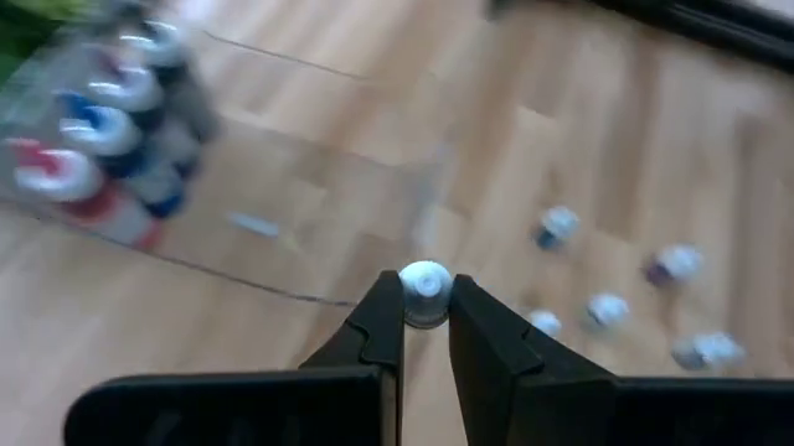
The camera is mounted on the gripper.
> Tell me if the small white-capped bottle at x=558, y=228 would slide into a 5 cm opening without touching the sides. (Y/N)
Y
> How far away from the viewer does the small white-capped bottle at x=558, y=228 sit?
Roughly 31.3 cm.
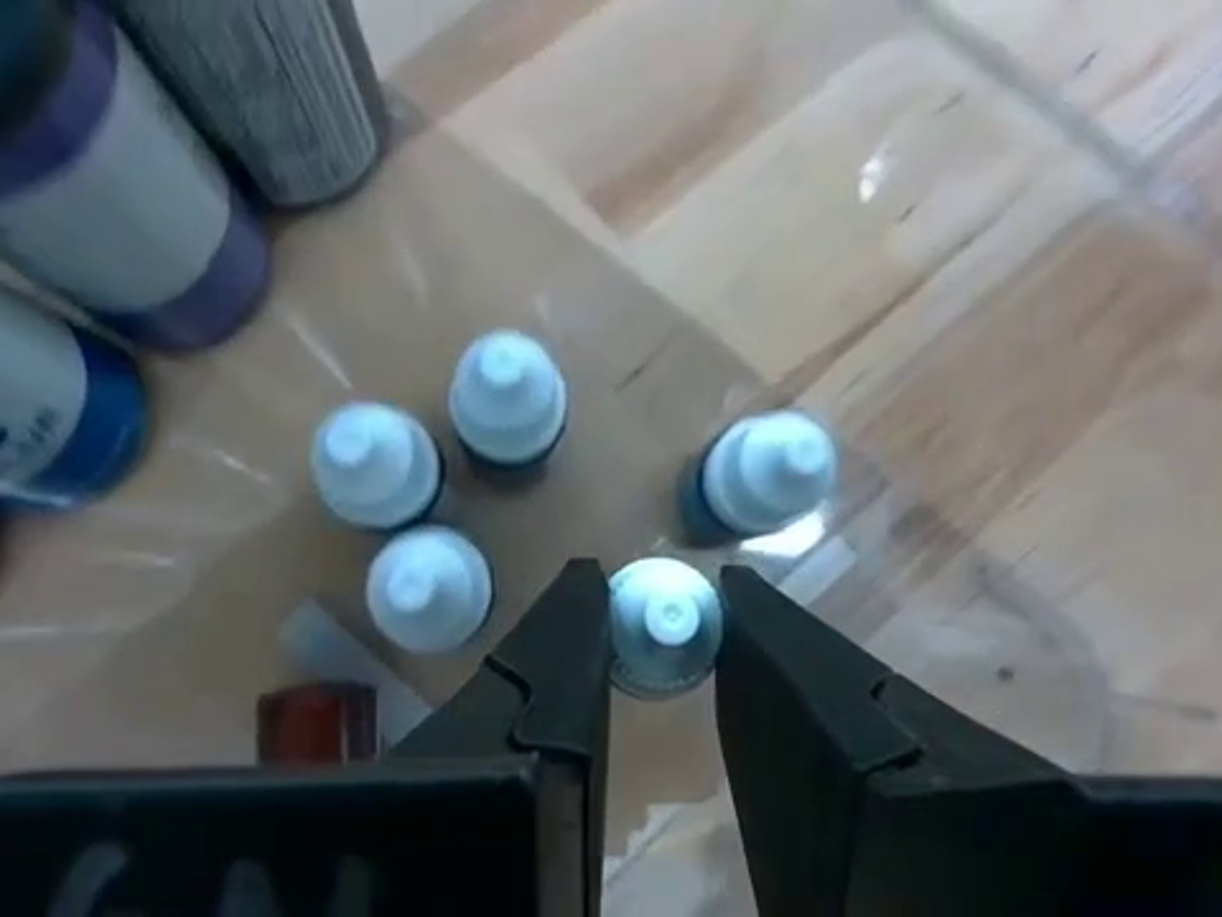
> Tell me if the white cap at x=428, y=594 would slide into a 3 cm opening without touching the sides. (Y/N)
Y
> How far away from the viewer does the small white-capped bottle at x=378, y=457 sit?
Roughly 11.1 cm.
